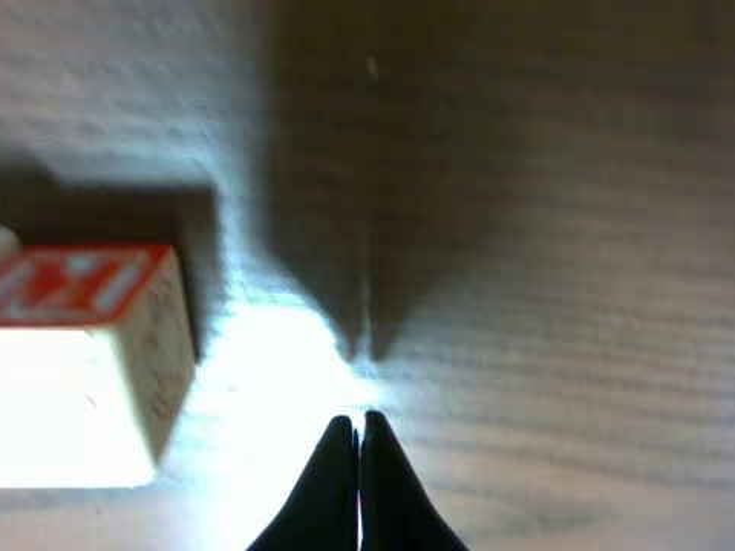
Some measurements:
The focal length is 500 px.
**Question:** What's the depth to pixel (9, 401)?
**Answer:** 2.8 inches

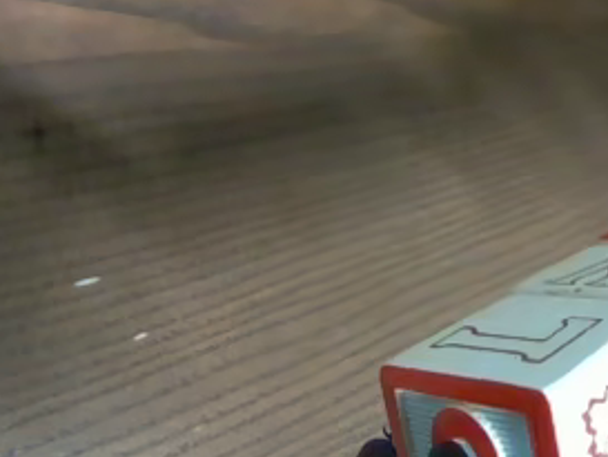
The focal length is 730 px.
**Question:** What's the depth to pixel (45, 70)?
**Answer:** 6.9 inches

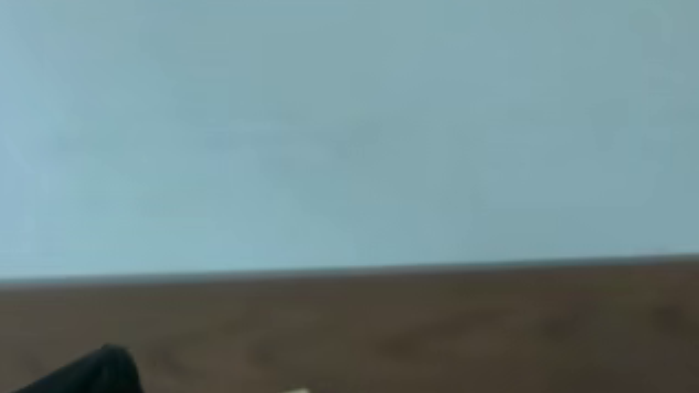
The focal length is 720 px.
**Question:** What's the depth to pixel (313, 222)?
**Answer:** 25.9 inches

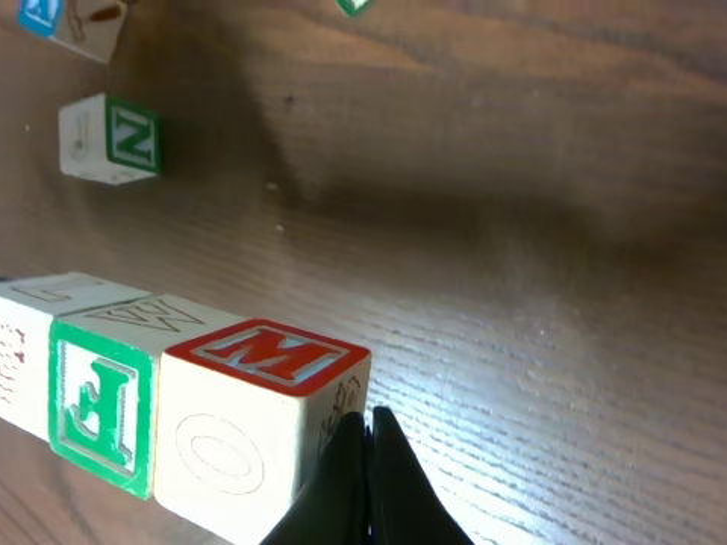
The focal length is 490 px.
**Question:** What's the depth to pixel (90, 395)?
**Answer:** 3.8 inches

